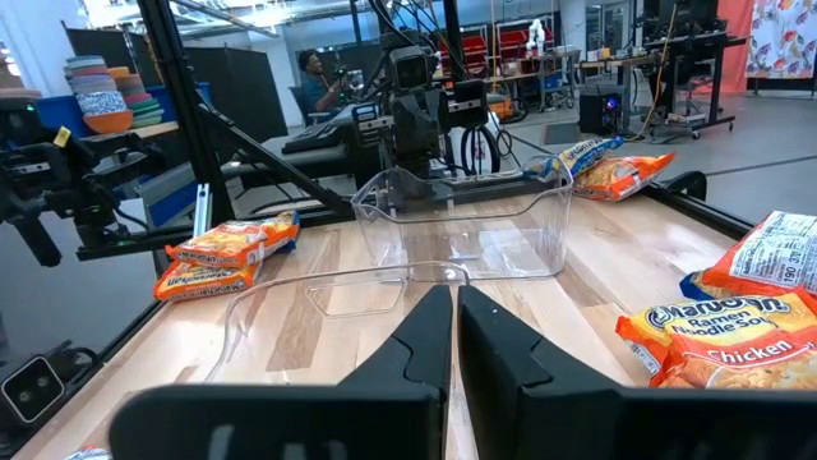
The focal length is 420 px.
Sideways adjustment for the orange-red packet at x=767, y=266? Right: 26.5 cm.
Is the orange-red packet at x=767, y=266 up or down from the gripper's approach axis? Down.
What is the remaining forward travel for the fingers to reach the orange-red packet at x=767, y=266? About 19.5 cm.
